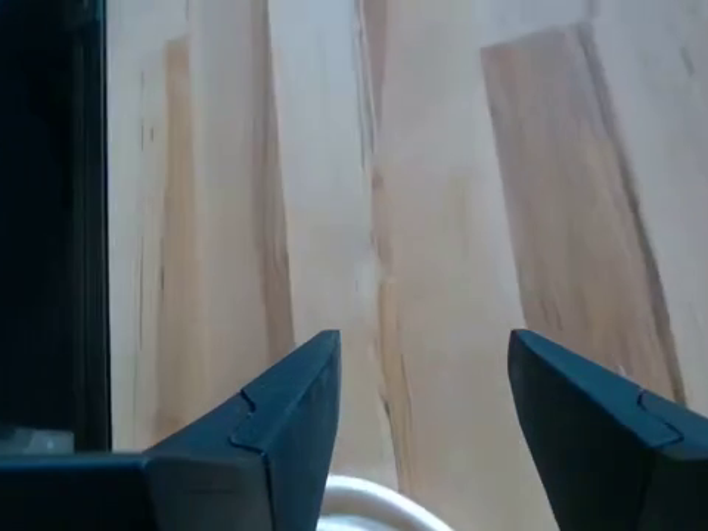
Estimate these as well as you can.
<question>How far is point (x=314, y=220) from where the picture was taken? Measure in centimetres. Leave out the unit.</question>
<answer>19.8</answer>
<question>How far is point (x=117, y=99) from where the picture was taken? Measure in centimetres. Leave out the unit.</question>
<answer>24.9</answer>
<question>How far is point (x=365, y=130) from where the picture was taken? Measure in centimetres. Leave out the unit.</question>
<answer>19.4</answer>
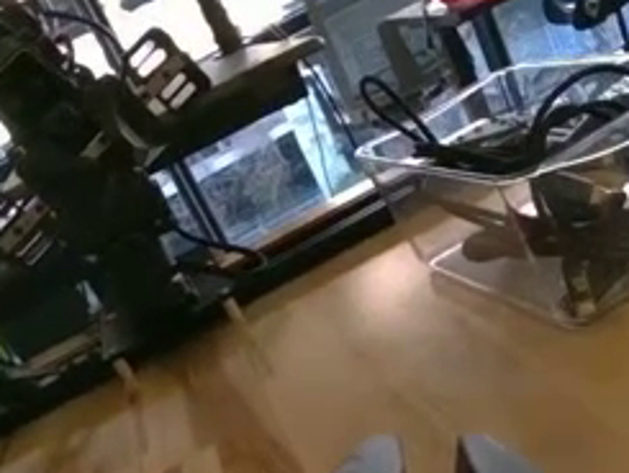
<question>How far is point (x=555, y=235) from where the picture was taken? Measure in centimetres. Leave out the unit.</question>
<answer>43.2</answer>
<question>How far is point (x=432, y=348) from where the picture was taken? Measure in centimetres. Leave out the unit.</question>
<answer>51.6</answer>
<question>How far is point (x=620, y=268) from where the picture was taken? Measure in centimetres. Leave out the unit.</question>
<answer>45.3</answer>
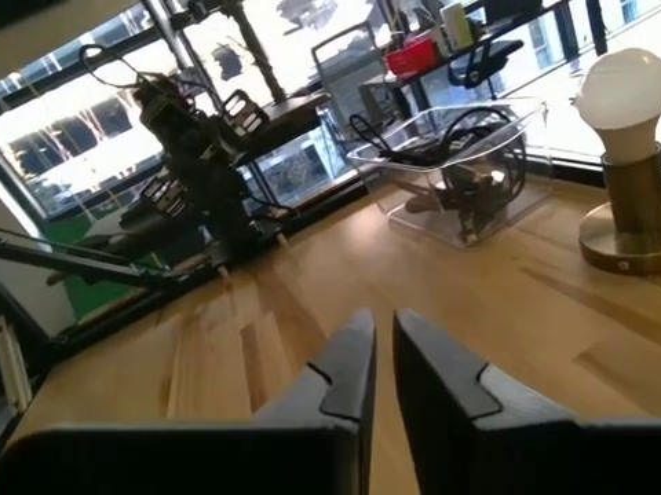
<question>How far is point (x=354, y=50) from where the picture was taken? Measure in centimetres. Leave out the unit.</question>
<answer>327.2</answer>
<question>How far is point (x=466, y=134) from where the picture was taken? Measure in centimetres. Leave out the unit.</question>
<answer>50.3</answer>
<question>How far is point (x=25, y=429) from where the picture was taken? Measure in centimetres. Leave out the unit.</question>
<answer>56.0</answer>
